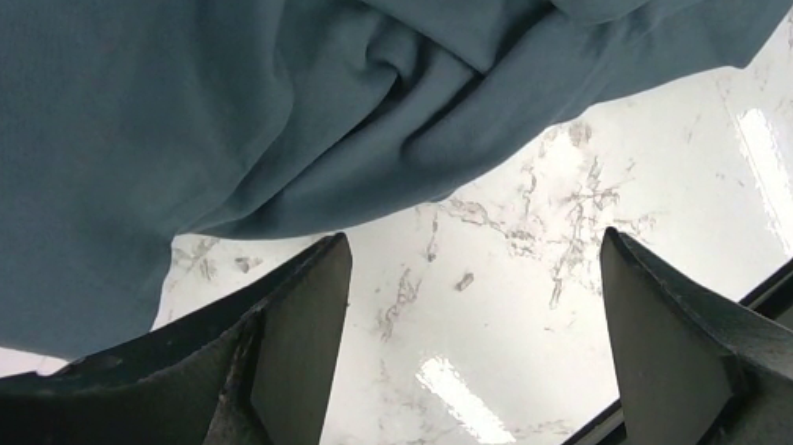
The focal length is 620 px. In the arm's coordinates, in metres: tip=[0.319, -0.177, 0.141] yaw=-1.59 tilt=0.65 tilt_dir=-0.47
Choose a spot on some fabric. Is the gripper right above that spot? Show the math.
Fabric: pixel (274, 13)
Where the gripper would land: (386, 136)
Error right in the image ≈ -0.039 m
Error up in the image ≈ 0.051 m
Image right, in the arm's axes = (cos(yaw), sin(yaw)) = (cos(-1.59), sin(-1.59)) = (-0.019, -1.000)
Image up, in the arm's axes = (-sin(yaw), cos(yaw)) = (1.000, -0.019)
Move = error right * image right + error up * image up = -0.039 * (-0.019, -1.000) + 0.051 * (1.000, -0.019) = (0.052, 0.038) m
New position = tip + move = (0.319, -0.177) + (0.052, 0.038) = (0.371, -0.139) m
Length of the move = sqrt(0.052^2 + 0.038^2) = 0.064 m
Lined up (within 0.02 m)? 0.064 >= 0.02, so no
